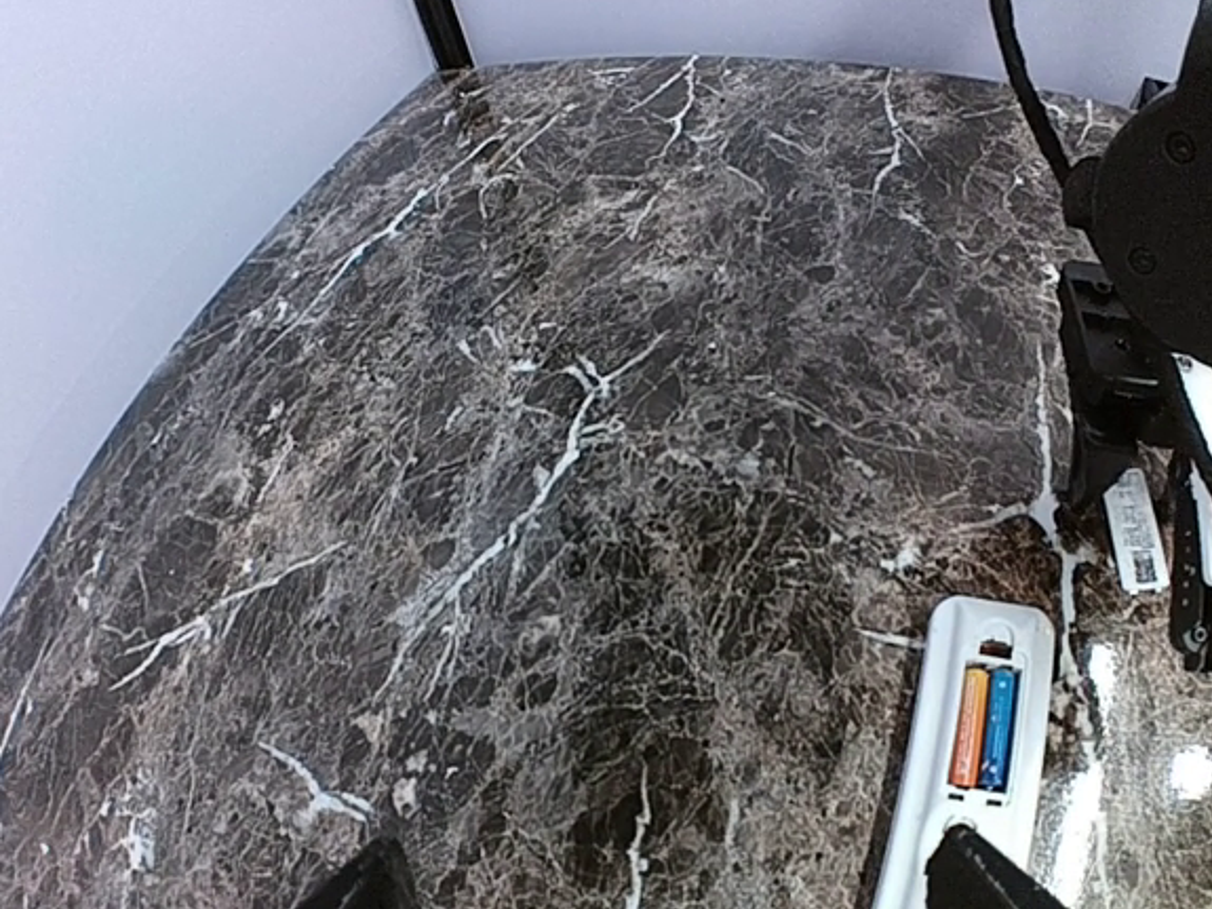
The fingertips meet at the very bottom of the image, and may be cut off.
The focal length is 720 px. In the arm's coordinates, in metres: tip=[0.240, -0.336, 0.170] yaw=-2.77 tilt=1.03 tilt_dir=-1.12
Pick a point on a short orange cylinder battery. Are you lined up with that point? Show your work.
Short orange cylinder battery: at (968, 726)
Going straight down, the gripper lands at: (737, 907)
Error right in the image ≈ 0.085 m
Error up in the image ≈ 0.053 m
Image right, in the arm's axes = (cos(yaw), sin(yaw)) = (cos(-2.77), sin(-2.77)) = (-0.932, -0.363)
Image up, in the arm's axes = (-sin(yaw), cos(yaw)) = (0.363, -0.932)
Move = error right × image right + error up × image up = 0.085 × (-0.932, -0.363) + 0.053 × (0.363, -0.932) = (-0.060, -0.080) m
New position = tip + move = (0.240, -0.336) + (-0.060, -0.080) = (0.180, -0.416) m
Distance to move = √((-0.060)² + (-0.080)²) = 0.100 m
Lined up (within 0.02 m)? 0.100 ≥ 0.02, so no
